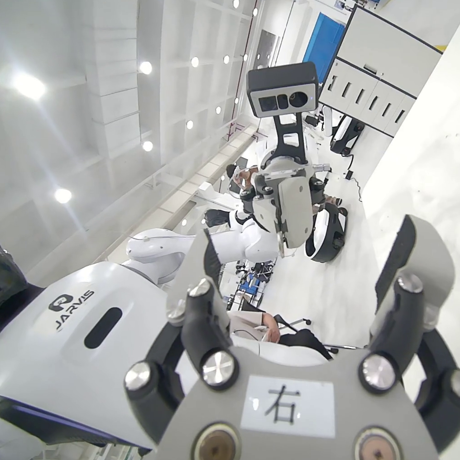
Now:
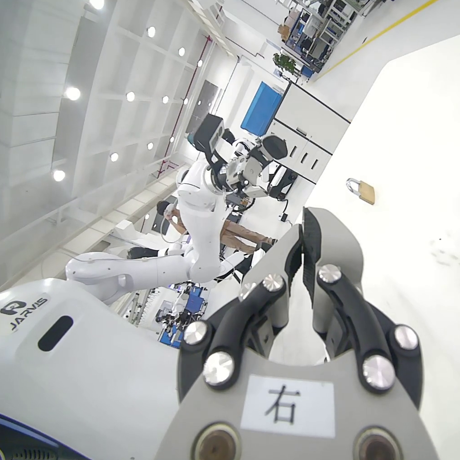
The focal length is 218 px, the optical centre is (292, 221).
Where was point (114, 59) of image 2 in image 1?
[175, 25]
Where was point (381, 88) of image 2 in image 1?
out of view
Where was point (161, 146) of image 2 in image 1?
[228, 108]
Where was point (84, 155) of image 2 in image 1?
[163, 127]
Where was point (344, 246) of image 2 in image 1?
moved
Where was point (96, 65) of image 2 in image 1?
[159, 35]
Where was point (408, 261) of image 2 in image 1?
out of view
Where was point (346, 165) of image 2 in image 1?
[453, 105]
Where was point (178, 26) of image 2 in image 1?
out of view
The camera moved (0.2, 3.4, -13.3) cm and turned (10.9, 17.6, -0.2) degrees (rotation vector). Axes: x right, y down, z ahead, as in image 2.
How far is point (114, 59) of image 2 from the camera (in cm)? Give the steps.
In image 1: (175, 25)
Lens distortion: too large to triangulate
Depth ≈ 329.7 cm
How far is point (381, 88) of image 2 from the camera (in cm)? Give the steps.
In image 1: out of view, so can't triangulate
Depth ≈ 57.7 cm
